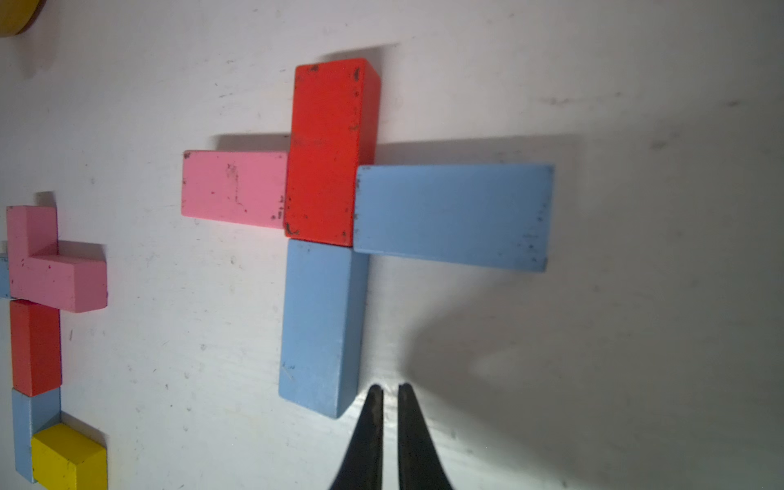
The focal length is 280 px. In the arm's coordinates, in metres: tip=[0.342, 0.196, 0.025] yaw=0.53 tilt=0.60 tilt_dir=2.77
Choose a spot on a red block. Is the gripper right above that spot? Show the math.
Red block: pixel (327, 149)
Spot straight below the gripper: (404, 381)
Gap right in the picture ≈ -0.024 m
Gap up in the picture ≈ 0.081 m
Picture right, in the arm's axes = (cos(yaw), sin(yaw)) = (cos(0.53), sin(0.53)) = (0.863, 0.506)
Picture up, in the arm's axes = (-sin(yaw), cos(yaw)) = (-0.506, 0.863)
Move = gap right × picture right + gap up × picture up = -0.024 × (0.863, 0.506) + 0.081 × (-0.506, 0.863) = (-0.062, 0.058) m
Target = tip + move = (0.342, 0.196) + (-0.062, 0.058) = (0.280, 0.254) m
Distance to move = √((-0.062)² + 0.058²) = 0.085 m
Lined up (within 0.02 m)? 0.085 ≥ 0.02, so no
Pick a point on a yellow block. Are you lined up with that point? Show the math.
Yellow block: pixel (67, 458)
Spot straight below the gripper: (404, 381)
Gap right in the picture ≈ -0.221 m
Gap up in the picture ≈ -0.080 m
Picture right, in the arm's axes = (cos(yaw), sin(yaw)) = (cos(0.53), sin(0.53)) = (0.863, 0.506)
Picture up, in the arm's axes = (-sin(yaw), cos(yaw)) = (-0.506, 0.863)
Move = gap right × picture right + gap up × picture up = -0.221 × (0.863, 0.506) + (-0.080) × (-0.506, 0.863) = (-0.150, -0.181) m
Target = tip + move = (0.342, 0.196) + (-0.150, -0.181) = (0.192, 0.015) m
Distance to move = √((-0.150)² + (-0.181)²) = 0.235 m
Lined up (within 0.02 m)? 0.235 ≥ 0.02, so no
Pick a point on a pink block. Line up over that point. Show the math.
Pink block: pixel (232, 188)
Spot straight below the gripper: (404, 381)
Gap right in the picture ≈ -0.070 m
Gap up in the picture ≈ 0.071 m
Picture right, in the arm's axes = (cos(yaw), sin(yaw)) = (cos(0.53), sin(0.53)) = (0.863, 0.506)
Picture up, in the arm's axes = (-sin(yaw), cos(yaw)) = (-0.506, 0.863)
Move = gap right × picture right + gap up × picture up = -0.070 × (0.863, 0.506) + 0.071 × (-0.506, 0.863) = (-0.096, 0.026) m
Target = tip + move = (0.342, 0.196) + (-0.096, 0.026) = (0.246, 0.222) m
Distance to move = √((-0.096)² + 0.026²) = 0.099 m
Lined up before the move (within 0.02 m)? 0.099 ≥ 0.02, so no
